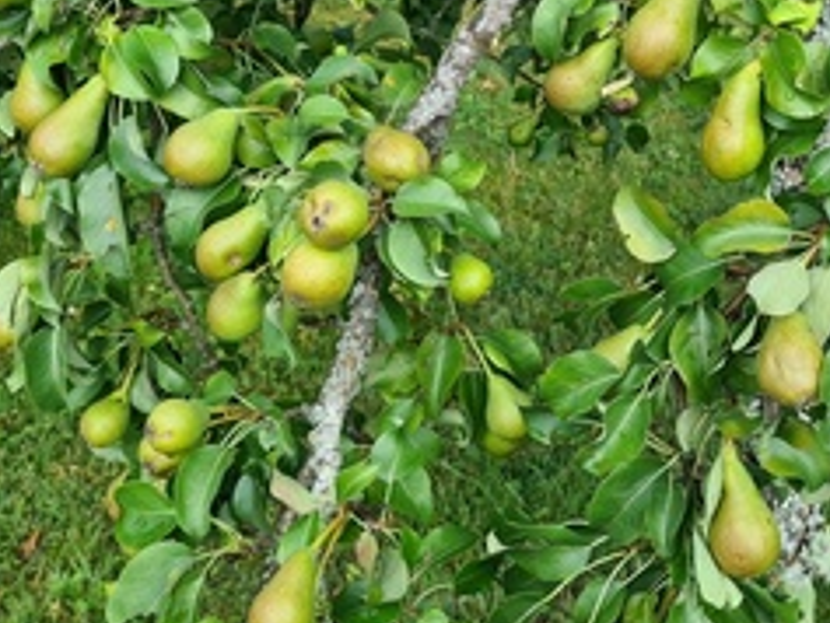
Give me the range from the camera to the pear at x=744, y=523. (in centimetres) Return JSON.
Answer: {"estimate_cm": 126.9}
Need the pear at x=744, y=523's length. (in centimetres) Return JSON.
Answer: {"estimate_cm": 8.2}
